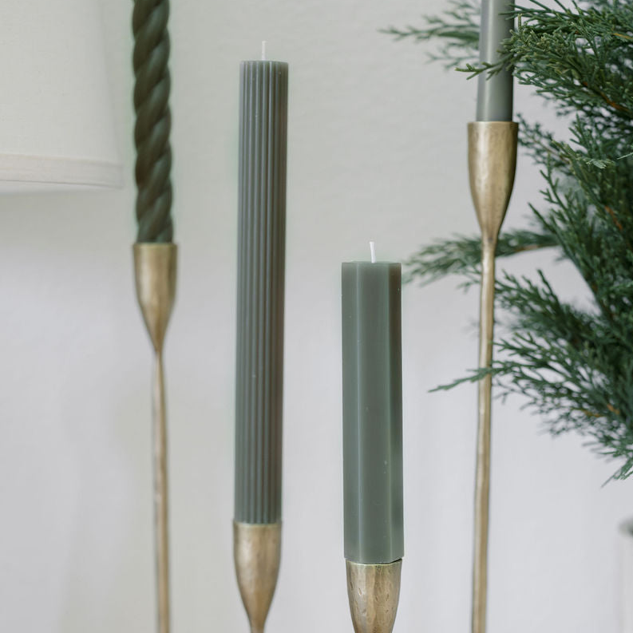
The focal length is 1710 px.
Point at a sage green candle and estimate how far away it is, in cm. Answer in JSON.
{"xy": [260, 293], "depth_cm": 92.9}
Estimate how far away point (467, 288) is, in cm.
114.8
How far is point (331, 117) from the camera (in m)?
1.156
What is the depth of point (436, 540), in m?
1.214
